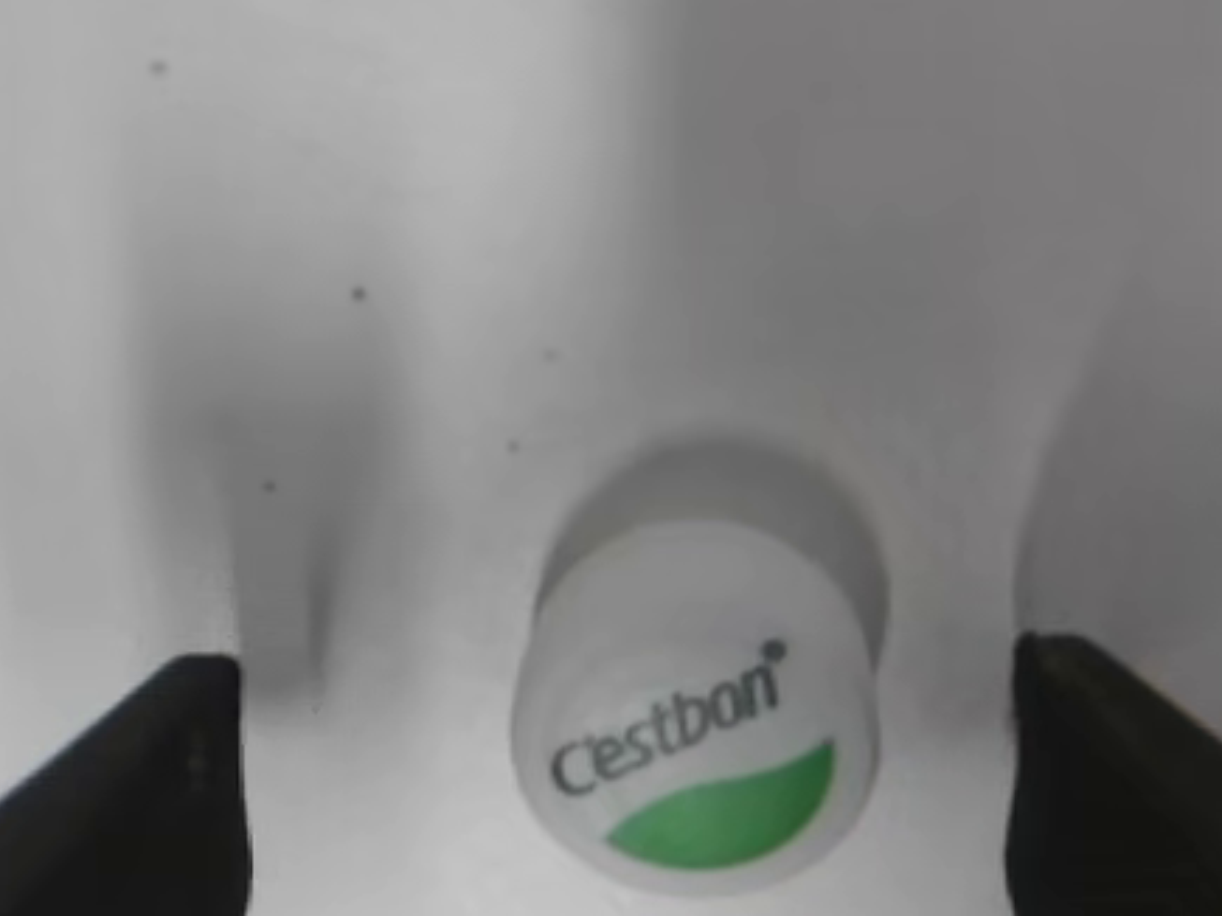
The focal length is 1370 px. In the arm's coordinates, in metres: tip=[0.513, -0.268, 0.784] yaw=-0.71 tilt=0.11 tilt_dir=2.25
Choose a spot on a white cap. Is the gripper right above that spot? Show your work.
White cap: pixel (706, 703)
Going straight down, the gripper lands at: (628, 757)
Error right in the picture ≈ 0.007 m
Error up in the picture ≈ 0.009 m
Picture right, in the arm's axes = (cos(yaw), sin(yaw)) = (cos(-0.71), sin(-0.71)) = (0.758, -0.652)
Picture up, in the arm's axes = (-sin(yaw), cos(yaw)) = (0.652, 0.758)
Move = error right × picture right + error up × picture up = 0.007 × (0.758, -0.652) + 0.009 × (0.652, 0.758) = (0.011, 0.002) m
New position = tip + move = (0.513, -0.268) + (0.011, 0.002) = (0.524, -0.266) m
Length of the move = √(0.011² + 0.002²) = 0.011 m
Lined up (within 0.02 m)? 0.011 < 0.02, so yes
